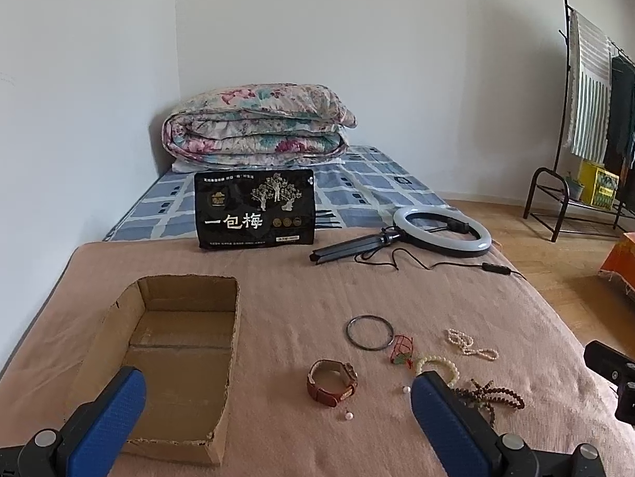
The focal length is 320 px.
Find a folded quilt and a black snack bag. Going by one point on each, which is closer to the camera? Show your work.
Folded quilt: pixel (256, 126), depth ≈ 112.0 cm
Black snack bag: pixel (255, 209), depth ≈ 61.7 cm
Depths: 61.7 < 112.0
Closer to the camera: black snack bag
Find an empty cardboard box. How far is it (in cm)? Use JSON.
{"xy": [165, 363], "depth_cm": 39.4}
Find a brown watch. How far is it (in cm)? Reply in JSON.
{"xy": [332, 382], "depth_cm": 37.4}
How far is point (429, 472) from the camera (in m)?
0.26
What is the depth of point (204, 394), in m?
0.35
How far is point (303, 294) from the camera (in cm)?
52.3
